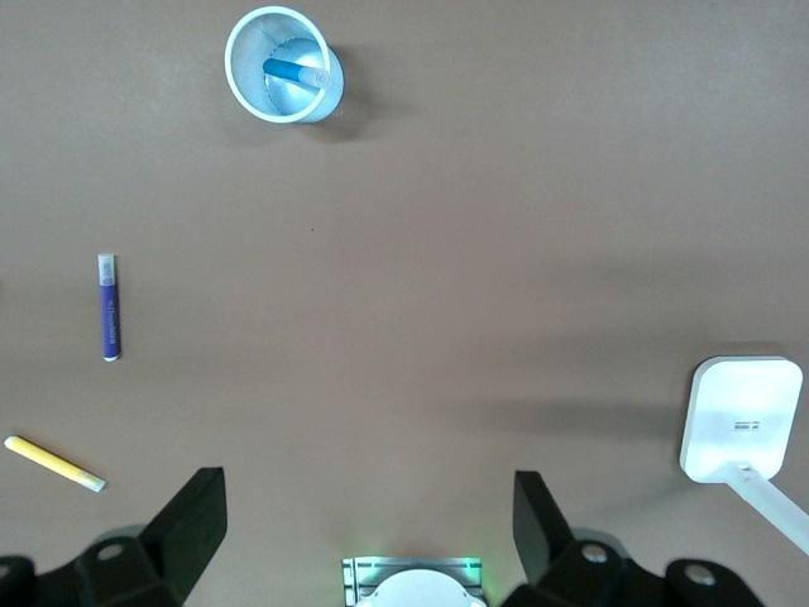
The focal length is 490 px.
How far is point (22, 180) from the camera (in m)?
0.53
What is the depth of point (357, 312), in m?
0.57
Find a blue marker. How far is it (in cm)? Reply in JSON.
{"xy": [110, 335], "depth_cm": 57.8}
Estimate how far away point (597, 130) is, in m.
0.51
